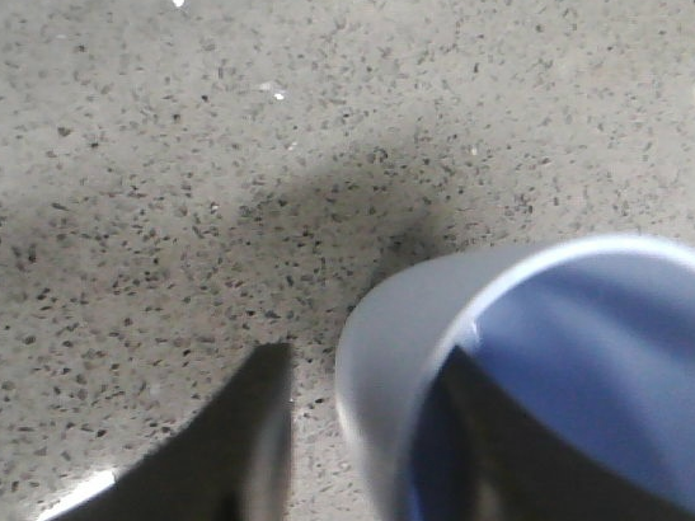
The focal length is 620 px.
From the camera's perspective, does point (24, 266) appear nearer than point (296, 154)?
Yes

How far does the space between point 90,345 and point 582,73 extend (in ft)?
0.621

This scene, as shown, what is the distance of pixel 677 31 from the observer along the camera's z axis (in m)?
0.236

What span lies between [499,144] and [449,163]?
0.81 inches

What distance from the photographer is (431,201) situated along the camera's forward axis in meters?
0.210

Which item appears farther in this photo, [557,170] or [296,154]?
[557,170]

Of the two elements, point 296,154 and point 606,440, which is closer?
point 606,440

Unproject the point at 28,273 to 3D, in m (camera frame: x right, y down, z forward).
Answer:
(-0.090, 0.004, 0.178)

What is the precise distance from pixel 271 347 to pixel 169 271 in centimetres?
8.5

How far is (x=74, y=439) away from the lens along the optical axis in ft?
0.596

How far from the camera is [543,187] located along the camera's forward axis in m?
0.221

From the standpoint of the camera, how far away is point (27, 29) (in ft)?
0.581

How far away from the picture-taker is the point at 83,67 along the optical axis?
0.181m

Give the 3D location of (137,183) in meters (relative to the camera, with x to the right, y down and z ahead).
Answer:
(-0.062, -0.023, 0.185)

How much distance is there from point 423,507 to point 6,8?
6.73 inches

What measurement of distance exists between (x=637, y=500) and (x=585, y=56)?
19.2 centimetres

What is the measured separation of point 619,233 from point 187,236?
154 mm

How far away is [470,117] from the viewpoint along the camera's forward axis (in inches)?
8.41

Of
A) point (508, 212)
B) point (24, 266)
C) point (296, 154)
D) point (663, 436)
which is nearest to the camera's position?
point (663, 436)

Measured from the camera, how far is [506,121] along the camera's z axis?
217 mm

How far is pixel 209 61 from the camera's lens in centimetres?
19.0

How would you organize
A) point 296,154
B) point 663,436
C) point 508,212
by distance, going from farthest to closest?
point 508,212
point 296,154
point 663,436

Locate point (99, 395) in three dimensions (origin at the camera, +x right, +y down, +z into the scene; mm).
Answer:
(-71, 39, 183)
